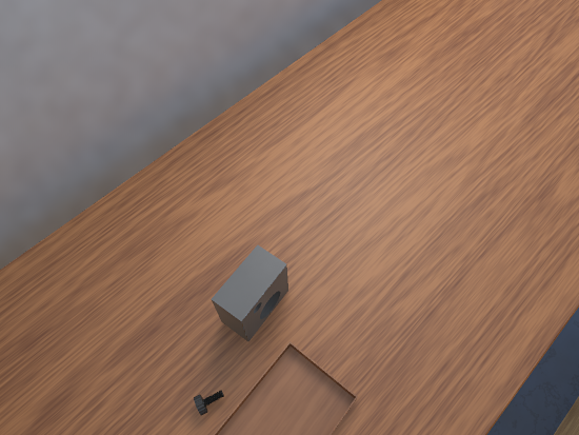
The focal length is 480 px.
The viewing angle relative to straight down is 30 degrees.
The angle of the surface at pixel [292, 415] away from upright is 90 degrees.
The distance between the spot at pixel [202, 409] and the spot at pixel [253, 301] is 14.7 centimeters.
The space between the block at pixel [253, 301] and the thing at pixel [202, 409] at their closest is 7.1 centimeters.
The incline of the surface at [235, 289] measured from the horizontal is 0 degrees.
